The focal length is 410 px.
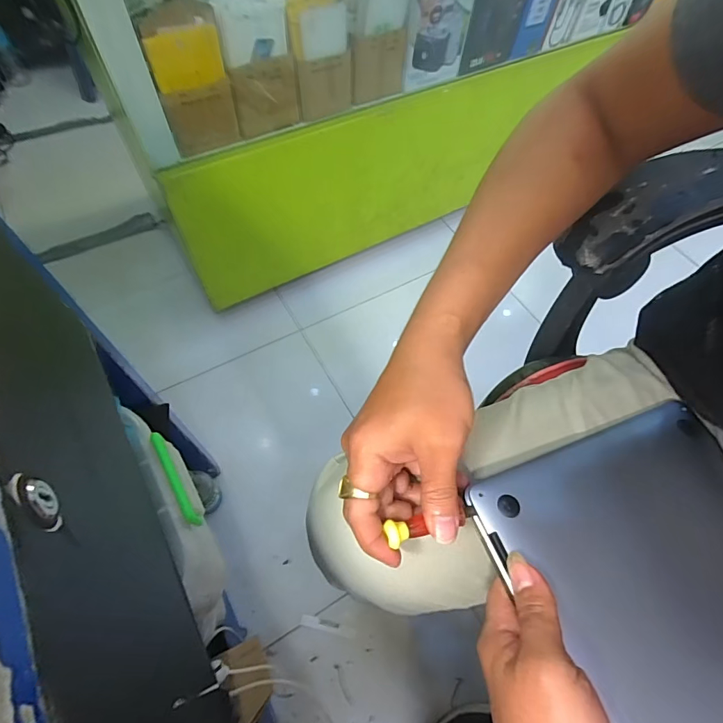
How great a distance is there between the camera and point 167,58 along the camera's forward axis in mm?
597

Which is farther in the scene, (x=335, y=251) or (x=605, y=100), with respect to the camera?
(x=335, y=251)

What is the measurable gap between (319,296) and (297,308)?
2.73 inches

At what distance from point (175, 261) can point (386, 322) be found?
670 millimetres

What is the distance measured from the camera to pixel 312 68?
0.726 metres

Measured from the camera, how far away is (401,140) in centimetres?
95.0

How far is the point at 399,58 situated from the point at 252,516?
37.84 inches

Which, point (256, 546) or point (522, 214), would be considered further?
point (256, 546)

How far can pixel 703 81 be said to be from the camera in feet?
0.740

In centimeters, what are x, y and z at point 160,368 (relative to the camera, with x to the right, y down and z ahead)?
(-48.8, 1.8, 99.6)

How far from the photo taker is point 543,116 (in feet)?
0.997

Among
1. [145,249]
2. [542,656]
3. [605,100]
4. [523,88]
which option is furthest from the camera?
[145,249]

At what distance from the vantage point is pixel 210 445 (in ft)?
2.964

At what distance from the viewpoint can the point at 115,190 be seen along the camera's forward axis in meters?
1.351

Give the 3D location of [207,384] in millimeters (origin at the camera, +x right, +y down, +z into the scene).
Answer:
(-376, 55, 1003)

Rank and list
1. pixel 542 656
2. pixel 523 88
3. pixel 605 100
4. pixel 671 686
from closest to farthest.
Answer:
1. pixel 542 656
2. pixel 671 686
3. pixel 605 100
4. pixel 523 88

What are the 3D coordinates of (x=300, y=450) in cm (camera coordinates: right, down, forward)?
(-14.3, 20.8, 96.4)

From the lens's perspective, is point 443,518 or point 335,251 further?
point 335,251

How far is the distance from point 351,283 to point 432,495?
96.8 cm

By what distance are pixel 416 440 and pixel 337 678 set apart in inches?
29.07

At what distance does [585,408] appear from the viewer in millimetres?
334

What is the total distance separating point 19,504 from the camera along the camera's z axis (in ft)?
0.564

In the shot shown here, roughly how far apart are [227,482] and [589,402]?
75.7 centimetres
